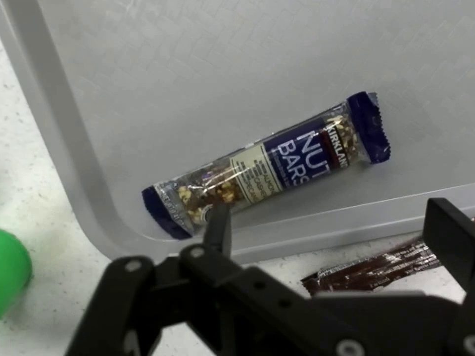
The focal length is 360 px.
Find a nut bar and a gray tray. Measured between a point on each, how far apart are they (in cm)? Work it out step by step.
Nut bar: pixel (337, 140), depth ≈ 22.0 cm
Gray tray: pixel (191, 74), depth ≈ 22.1 cm
Gap in the image plane ≈ 9.8 cm
Depth gap = 22.1 - 22.0 = 0.1 cm
Distance = sqrt(gap in the image plane^2 + depth gap^2) = sqrt(9.8^2 + 0.1^2) = 9.8 cm
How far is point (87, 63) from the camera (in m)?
0.217
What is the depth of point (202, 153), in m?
0.239
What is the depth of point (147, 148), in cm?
23.7
